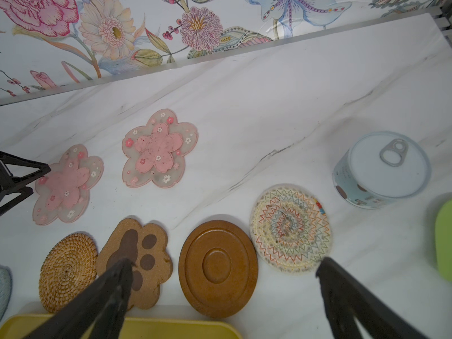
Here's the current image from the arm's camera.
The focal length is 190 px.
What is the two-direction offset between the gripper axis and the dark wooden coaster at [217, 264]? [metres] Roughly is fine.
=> 0.01 m to the left / 0.15 m down
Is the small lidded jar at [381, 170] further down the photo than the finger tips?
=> no
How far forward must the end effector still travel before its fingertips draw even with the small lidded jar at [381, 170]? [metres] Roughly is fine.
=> 0.11 m
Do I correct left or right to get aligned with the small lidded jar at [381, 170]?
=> right
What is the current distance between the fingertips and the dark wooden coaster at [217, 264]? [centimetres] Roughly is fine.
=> 18 cm
